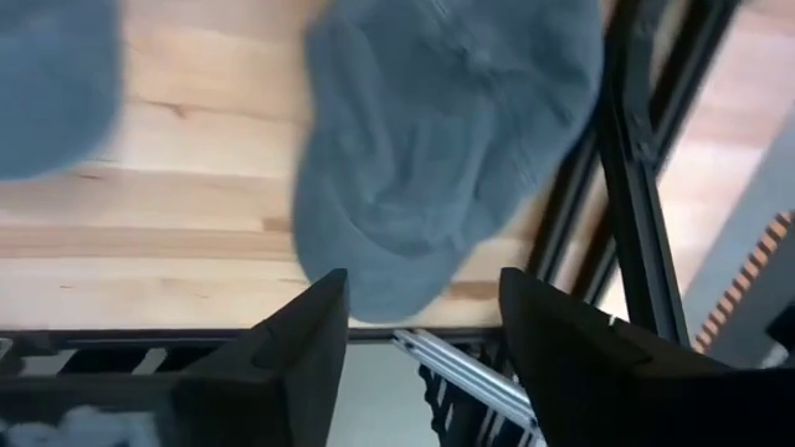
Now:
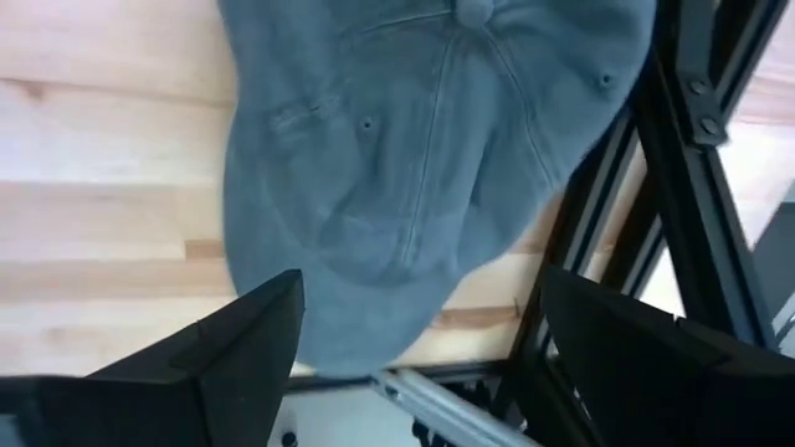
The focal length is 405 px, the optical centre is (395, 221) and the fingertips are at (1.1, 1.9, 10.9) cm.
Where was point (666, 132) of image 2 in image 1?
[616, 151]
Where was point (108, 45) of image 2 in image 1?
[230, 82]
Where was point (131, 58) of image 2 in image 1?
[243, 90]
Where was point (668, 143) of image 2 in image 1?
[618, 160]
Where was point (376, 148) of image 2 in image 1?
[406, 156]
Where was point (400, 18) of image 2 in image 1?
[426, 65]
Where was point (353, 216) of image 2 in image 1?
[388, 203]
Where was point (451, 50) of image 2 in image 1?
[463, 87]
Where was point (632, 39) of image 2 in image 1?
[586, 86]
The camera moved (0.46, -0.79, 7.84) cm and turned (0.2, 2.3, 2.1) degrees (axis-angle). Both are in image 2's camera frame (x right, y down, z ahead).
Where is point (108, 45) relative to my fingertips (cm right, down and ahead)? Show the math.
Match in image 1: (230, 82)
Lens distortion: small
With the camera's turn undone = (230, 82) rotated by (-0.2, -2.3, -2.1) degrees = (206, 88)
Shift in x = 206 − 108 = 98 px
Pixels from centre = 206 − 395 = -189 px
Depth = (focal length × move right − pixels from centre × move ahead) ÷ shift = (405 × 0.46 − (-189) × 7.84) ÷ 98 = (186.3 − (-1481.76)) ÷ 98 = 1668.06 ÷ 98 = 17.0 cm
Right of the camera ≈ -12.2 cm
Down from the camera ≈ -7.5 cm
Offset = (right, down, depth) − fingertips = (-12.2, -7.5, 17.0) − (1.1, 1.9, 10.9) = (-13.3, -9.4, 6.1) cm
Between the fingers? no
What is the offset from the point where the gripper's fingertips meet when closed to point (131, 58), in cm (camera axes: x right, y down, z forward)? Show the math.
Match in image 1: (243, 90)
Lens distortion: small
With the camera's turn undone = (243, 90) rotated by (-0.2, -2.3, -2.1) degrees = (220, 95)
Shift in x = 220 − 131 = 89 px
Pixels from centre = 220 − 395 = -175 px
Depth = (focal length × move right − pixels from centre × move ahead) ÷ shift = (405 × 0.46 − (-175) × 7.84) ÷ 89 = (186.3 − (-1372)) ÷ 89 = 1558.3 ÷ 89 = 17.5 cm
Right of the camera ≈ -11.6 cm
Down from the camera ≈ -7.1 cm
Offset = (right, down, depth) − fingertips = (-11.6, -7.1, 17.5) − (1.1, 1.9, 10.9) = (-12.7, -9.0, 6.6) cm
Between the fingers? no
